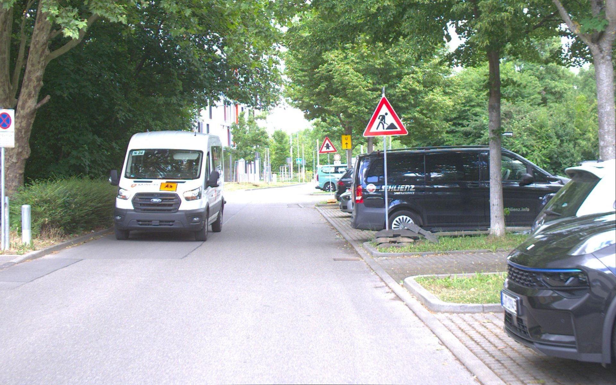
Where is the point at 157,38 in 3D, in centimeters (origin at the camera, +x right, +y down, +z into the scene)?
(-448, -448, 3318)

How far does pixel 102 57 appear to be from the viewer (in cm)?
3200

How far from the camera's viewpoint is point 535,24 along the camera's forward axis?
1890cm

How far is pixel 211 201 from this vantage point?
945 inches

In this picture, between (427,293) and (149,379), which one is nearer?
(149,379)

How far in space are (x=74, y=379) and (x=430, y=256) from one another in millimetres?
11030

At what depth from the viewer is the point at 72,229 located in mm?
22302

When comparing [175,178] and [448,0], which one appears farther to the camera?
[175,178]

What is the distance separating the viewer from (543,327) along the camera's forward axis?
712cm

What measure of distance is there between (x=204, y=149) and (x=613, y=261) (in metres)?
18.8

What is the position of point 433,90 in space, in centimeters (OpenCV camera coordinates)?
(542, -416, 4679)

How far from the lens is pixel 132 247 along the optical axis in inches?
844

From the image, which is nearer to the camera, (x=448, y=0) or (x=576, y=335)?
(x=576, y=335)

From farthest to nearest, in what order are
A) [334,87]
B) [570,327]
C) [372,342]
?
1. [334,87]
2. [372,342]
3. [570,327]

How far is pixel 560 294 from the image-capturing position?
23.6ft

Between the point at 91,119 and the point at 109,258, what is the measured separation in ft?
45.5

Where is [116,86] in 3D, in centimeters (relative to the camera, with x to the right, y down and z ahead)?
(-550, -294, 3196)

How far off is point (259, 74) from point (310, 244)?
15.8m

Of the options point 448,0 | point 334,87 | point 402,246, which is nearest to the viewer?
point 448,0

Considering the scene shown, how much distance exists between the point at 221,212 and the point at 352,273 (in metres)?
9.13

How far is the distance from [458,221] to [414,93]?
24821mm

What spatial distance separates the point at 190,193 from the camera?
23708mm

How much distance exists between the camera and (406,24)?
21.4 meters
